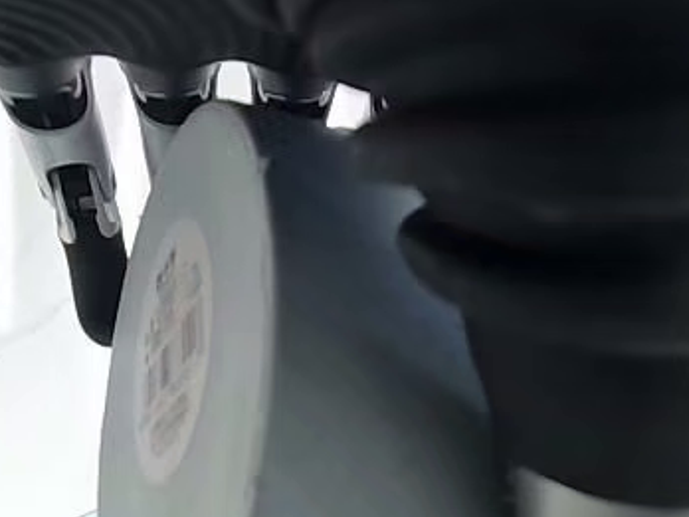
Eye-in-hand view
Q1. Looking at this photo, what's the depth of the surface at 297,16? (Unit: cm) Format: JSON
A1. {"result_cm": 6.2}

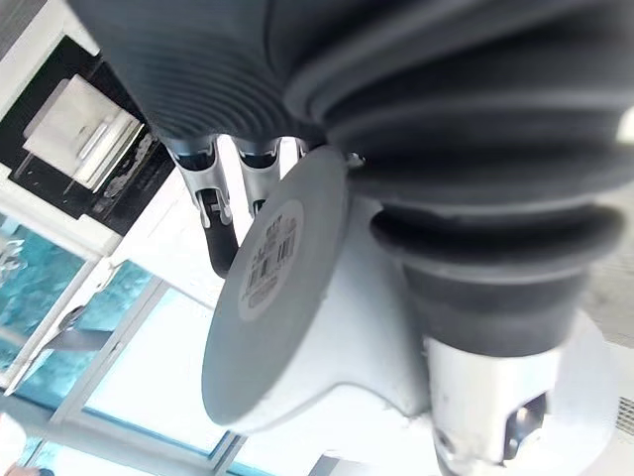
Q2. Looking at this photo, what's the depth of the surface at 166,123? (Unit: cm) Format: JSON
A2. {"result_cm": 9.2}

